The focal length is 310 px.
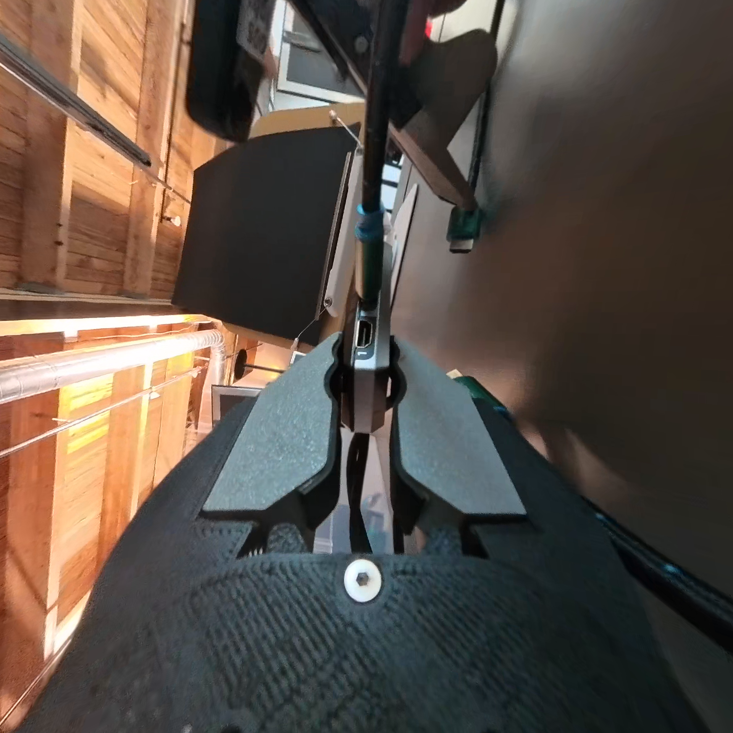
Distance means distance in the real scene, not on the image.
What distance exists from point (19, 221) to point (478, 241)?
12.633ft

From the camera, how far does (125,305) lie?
3.183 metres

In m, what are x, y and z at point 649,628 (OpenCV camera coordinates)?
(0.044, 0.041, 0.048)

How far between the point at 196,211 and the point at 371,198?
0.662 metres

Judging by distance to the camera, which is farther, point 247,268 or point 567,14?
point 247,268

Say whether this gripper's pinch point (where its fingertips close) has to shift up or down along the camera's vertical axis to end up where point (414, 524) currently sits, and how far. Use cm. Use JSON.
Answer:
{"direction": "down", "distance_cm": 5.4}

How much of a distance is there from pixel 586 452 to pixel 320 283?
0.375m

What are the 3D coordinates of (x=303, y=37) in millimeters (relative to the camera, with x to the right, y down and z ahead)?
(-162, -840, 787)

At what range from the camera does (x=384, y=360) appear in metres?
0.112

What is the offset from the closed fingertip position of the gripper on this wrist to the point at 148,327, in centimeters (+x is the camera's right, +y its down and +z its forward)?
(-279.1, -48.6, 378.9)

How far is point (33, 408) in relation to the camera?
8.925ft

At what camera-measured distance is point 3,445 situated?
2694 millimetres

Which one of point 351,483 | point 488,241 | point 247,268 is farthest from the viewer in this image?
point 247,268

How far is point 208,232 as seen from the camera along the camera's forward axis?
564 millimetres

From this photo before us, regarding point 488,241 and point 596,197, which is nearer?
point 596,197

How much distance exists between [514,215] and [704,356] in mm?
119

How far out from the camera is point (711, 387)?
6.5cm

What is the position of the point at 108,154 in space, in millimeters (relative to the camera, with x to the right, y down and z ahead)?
(-2699, -2223, 3223)

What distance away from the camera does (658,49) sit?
93 mm

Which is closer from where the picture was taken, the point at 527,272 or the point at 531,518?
the point at 531,518

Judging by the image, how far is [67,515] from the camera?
3602 millimetres

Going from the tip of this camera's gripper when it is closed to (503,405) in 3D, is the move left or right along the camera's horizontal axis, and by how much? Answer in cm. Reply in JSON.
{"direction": "right", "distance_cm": 6.0}

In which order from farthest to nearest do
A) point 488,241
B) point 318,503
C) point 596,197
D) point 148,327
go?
point 148,327 → point 488,241 → point 596,197 → point 318,503

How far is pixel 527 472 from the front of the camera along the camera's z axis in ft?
0.236

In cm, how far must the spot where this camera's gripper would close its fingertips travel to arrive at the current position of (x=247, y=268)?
40.6

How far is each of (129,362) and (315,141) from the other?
3.333 m

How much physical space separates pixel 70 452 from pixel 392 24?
4.860 meters
